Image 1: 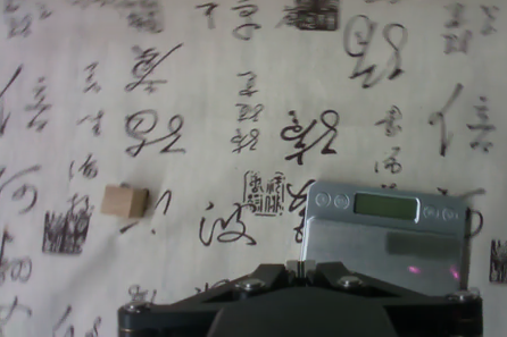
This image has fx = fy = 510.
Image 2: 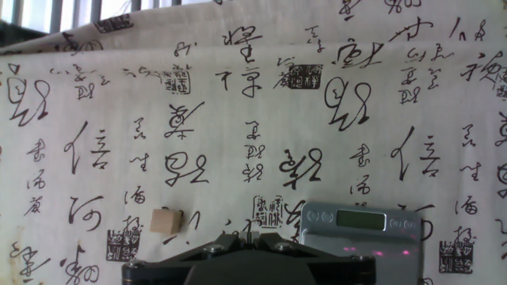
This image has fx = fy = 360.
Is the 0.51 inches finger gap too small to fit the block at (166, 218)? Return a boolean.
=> True
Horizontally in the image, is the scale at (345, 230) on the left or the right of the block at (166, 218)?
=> Right
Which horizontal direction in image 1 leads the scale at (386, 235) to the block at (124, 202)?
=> Left
